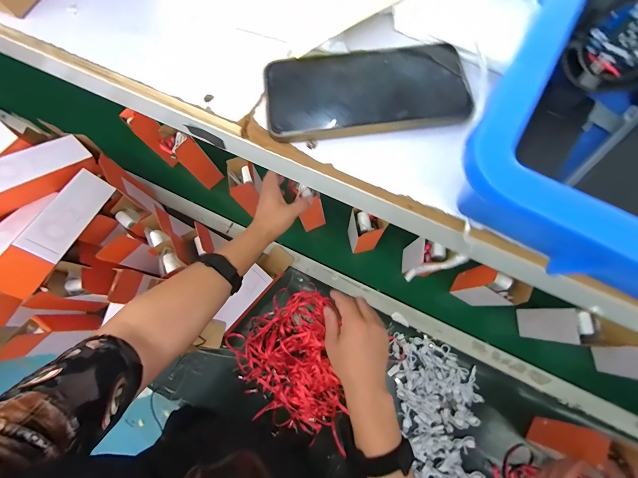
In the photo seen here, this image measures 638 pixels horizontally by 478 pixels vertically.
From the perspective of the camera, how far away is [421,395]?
65.7cm

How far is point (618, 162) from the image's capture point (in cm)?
17.8

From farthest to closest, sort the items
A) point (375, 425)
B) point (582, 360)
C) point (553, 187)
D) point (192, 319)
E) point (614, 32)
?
point (582, 360), point (192, 319), point (375, 425), point (614, 32), point (553, 187)

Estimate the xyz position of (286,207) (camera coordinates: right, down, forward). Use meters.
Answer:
(-0.057, -0.056, 0.529)

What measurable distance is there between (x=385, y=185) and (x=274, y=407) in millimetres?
633

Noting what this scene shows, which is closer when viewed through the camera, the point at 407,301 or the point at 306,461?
the point at 306,461

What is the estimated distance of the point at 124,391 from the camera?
31.0 centimetres

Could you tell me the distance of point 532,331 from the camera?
0.663 meters

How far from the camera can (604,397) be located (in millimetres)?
693

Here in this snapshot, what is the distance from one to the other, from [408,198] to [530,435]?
2.440ft

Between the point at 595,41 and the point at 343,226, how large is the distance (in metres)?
0.684

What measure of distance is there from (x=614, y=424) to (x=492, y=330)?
308 millimetres

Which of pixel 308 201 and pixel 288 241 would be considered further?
pixel 288 241

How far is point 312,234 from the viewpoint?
850 millimetres

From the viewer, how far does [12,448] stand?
21.6 cm

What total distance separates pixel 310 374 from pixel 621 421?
73.1 centimetres

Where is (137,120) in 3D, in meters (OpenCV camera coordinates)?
(-0.417, -0.271, 0.677)

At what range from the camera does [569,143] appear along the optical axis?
18.5 centimetres

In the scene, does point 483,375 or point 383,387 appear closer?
point 383,387

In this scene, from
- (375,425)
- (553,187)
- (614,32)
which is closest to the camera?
(553,187)

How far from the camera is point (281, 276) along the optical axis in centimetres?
76.0

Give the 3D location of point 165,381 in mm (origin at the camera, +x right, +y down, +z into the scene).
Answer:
(-367, 342, 706)

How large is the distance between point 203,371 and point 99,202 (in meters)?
0.448
